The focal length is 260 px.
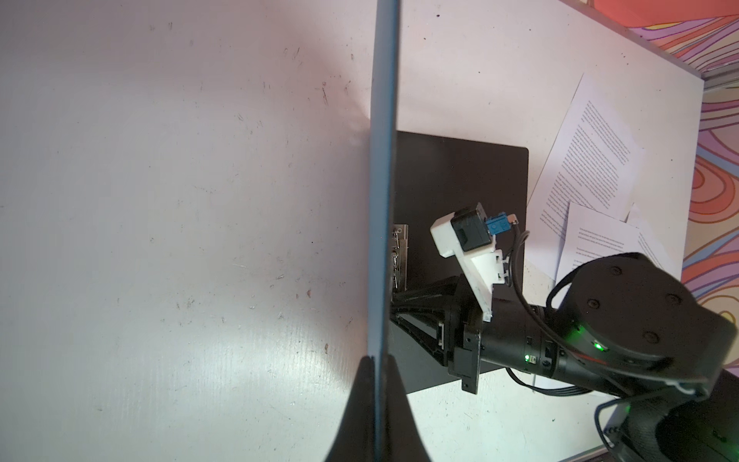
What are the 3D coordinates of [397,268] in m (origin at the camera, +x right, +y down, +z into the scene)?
(0.031, 0.046, 0.309)

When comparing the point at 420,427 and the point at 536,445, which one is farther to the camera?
the point at 536,445

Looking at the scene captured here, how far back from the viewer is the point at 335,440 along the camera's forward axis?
2.40 inches

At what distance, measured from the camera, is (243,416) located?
261mm

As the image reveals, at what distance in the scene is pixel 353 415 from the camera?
67mm

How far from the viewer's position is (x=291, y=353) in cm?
27.3

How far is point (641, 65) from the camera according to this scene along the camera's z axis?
0.465 m

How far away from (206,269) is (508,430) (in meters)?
0.476

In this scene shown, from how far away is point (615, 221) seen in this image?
464 mm

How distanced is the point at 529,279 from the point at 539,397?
0.189 meters

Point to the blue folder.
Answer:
[383, 160]

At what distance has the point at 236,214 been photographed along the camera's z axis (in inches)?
9.76

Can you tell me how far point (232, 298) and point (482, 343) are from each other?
238 millimetres

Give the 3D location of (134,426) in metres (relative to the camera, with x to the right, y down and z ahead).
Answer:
(-0.211, 0.165, 0.229)

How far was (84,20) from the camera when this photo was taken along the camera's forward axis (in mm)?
203

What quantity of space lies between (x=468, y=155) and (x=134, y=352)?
40.3 centimetres

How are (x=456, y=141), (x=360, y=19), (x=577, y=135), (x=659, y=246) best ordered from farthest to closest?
(x=659, y=246) > (x=577, y=135) > (x=456, y=141) > (x=360, y=19)

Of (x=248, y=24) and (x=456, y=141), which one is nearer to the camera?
(x=248, y=24)
